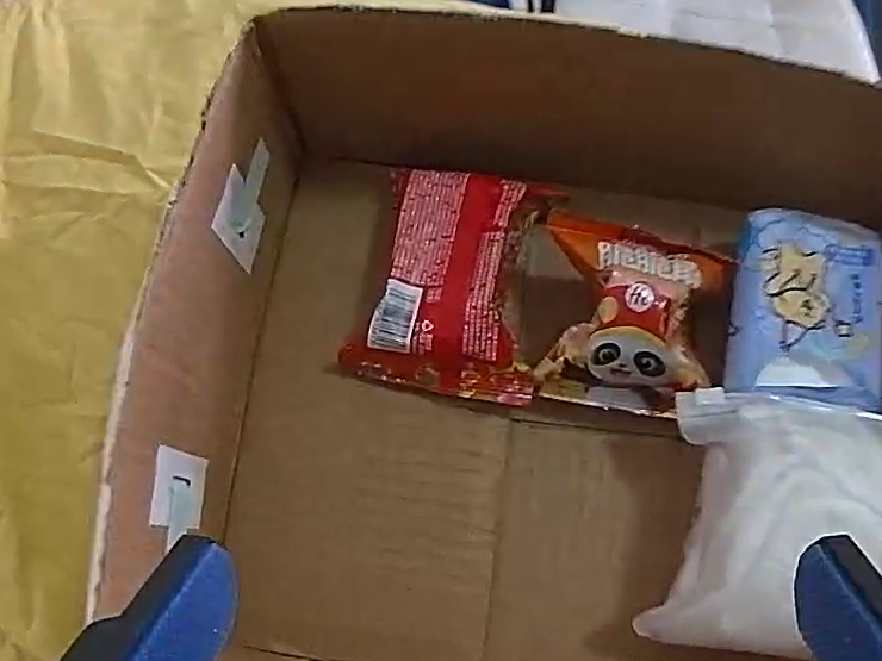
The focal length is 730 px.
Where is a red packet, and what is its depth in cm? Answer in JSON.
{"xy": [442, 282], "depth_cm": 29.6}
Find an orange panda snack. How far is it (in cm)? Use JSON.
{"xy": [631, 320], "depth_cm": 27.9}
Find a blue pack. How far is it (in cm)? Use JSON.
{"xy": [802, 299], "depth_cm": 29.9}
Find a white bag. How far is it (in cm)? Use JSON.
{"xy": [792, 525], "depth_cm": 24.7}
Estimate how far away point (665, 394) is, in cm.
30.6
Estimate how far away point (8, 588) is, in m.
0.266
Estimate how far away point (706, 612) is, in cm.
24.7
